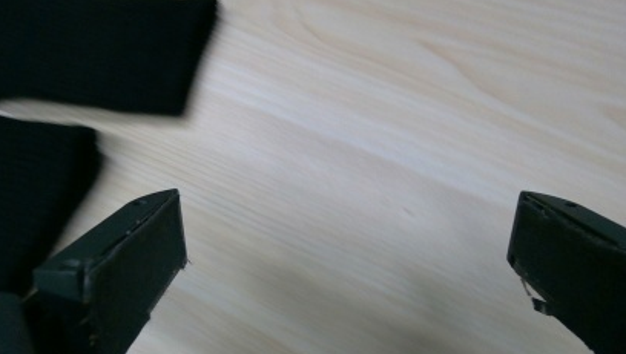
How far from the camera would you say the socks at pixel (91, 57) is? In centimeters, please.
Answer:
Depth: 17 cm.
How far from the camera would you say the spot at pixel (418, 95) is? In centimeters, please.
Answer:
Depth: 16 cm.
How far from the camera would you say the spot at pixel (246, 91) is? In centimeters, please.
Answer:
Depth: 16 cm.
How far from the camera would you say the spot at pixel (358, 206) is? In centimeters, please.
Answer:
Depth: 14 cm.
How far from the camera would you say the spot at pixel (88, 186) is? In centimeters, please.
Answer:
Depth: 14 cm.
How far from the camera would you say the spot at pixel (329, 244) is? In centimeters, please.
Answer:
Depth: 13 cm.
